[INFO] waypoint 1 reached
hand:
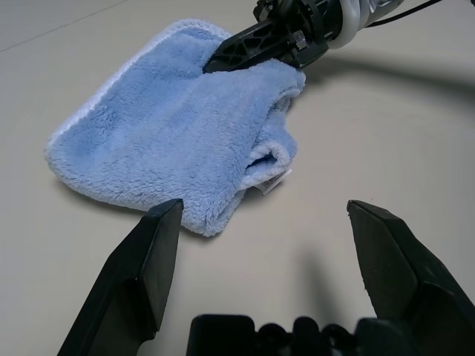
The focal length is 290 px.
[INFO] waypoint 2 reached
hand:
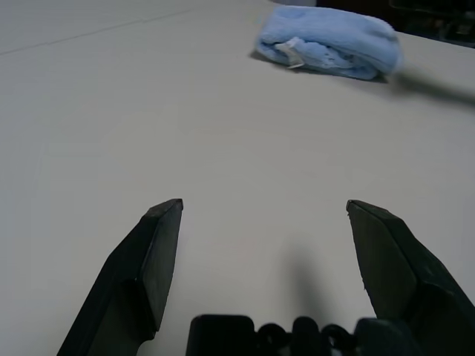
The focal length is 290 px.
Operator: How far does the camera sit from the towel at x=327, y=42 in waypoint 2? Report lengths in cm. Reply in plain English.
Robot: 37.7 centimetres or so.
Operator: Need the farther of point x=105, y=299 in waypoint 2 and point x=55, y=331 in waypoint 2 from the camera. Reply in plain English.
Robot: That would be point x=55, y=331 in waypoint 2.
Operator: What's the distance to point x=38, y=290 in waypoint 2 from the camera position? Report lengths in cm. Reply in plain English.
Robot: It's 14.4 centimetres away.
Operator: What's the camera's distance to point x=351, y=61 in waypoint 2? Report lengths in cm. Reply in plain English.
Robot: Around 38.9 centimetres.
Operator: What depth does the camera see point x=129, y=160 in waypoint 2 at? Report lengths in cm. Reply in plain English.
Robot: Roughly 22.5 centimetres.
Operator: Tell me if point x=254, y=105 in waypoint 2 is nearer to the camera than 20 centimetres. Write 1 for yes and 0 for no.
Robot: 0
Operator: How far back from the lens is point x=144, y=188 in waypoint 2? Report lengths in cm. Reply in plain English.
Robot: I'd say 20.5 centimetres.
